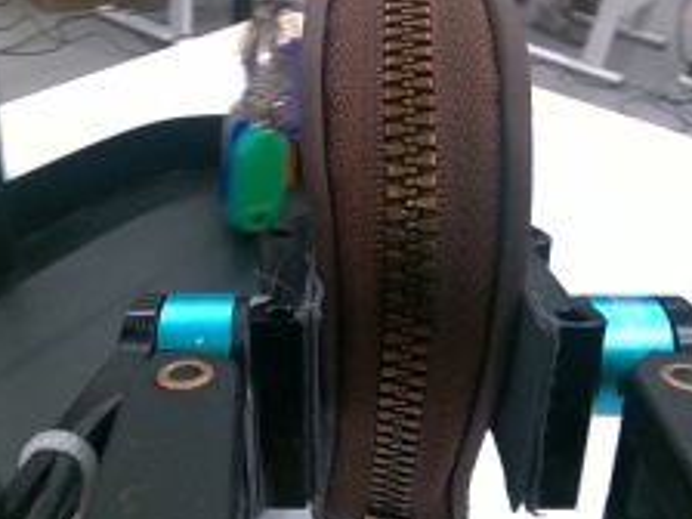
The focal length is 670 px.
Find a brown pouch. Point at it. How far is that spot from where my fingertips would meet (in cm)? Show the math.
Where the fingertips would meet: at (397, 310), depth ≈ 11.4 cm
Brown pouch: at (415, 152), depth ≈ 7.8 cm
Ahead = object depth - fingertip depth = 7.8 - 11.4 = -3.6 cm
Right of the fingertips ≈ -0.1 cm
Down from the fingertips ≈ -2.1 cm
Distance = sqrt(ahead^2 + right^2 + down^2) = sqrt((-3.6)^2 + (-0.1)^2 + (-2.1)^2) = 4.2 cm
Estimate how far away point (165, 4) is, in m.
2.372
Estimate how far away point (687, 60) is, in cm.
275.0
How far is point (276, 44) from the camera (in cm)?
26.0
